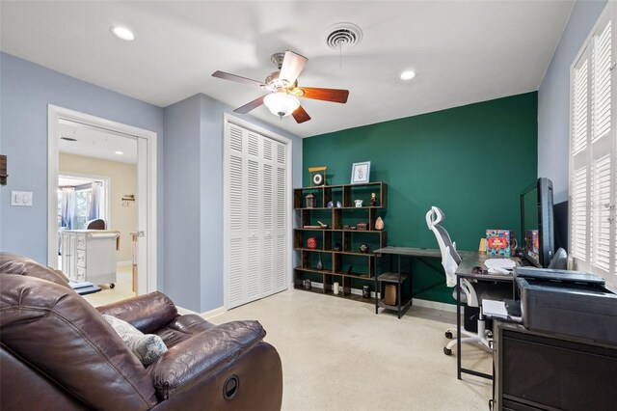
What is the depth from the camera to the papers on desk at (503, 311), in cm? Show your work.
Edge pixels: (480, 307), (520, 313)
Actual span across the view ≈ 18.9 cm
Span in pixels = √((520 − 480)² + (313 − 307)²) = 40 px
Focal length ≈ 270 px
Distance from the camera = focal length × actual span / span in pixels = 270 × 18.9 / 40 = 127.6 cm
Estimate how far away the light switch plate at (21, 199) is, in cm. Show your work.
Edge pixels: (10, 198), (32, 198)
Actual span across the view ≈ 19.3 cm
Span in pixels = 32 − 10 = 22 px
Distance from the camera = focal length × actual span / span in pixels = 270 × 19.3 / 22 = 236.9 cm
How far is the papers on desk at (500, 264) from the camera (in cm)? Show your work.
Edge pixels: (484, 262), (516, 264)
Actual span across the view ≈ 25.9 cm
Span in pixels = √((516 − 484)² + (264 − 262)²) = 32 px
Distance from the camera = focal length × actual span / span in pixels = 270 × 25.9 / 32 = 218.5 cm
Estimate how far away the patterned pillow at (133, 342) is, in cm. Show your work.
Edge pixels: (104, 314), (150, 364)
Actual span across the view ≈ 28.6 cm
Span in pixels = √((150 − 104)² + (364 − 314)²) = 68 px
Distance from the camera = focal length × actual span / span in pixels = 270 × 28.6 / 68 = 113.6 cm
